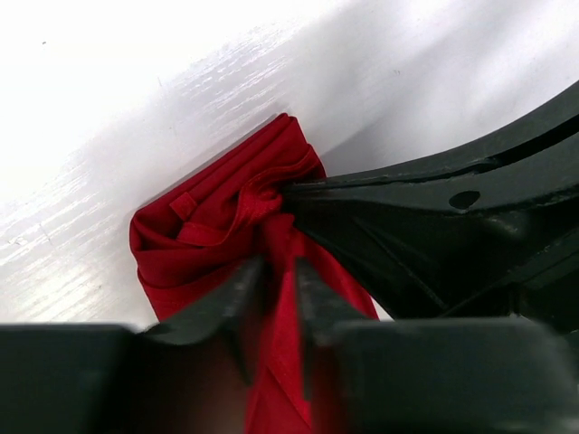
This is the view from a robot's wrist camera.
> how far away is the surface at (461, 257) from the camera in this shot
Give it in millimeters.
110 mm
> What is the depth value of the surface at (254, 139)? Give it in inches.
5.7 in
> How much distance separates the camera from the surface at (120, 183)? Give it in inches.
5.2 in
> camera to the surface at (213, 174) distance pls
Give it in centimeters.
14.2 cm
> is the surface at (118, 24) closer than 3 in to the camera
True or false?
False
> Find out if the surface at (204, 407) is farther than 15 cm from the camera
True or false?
False
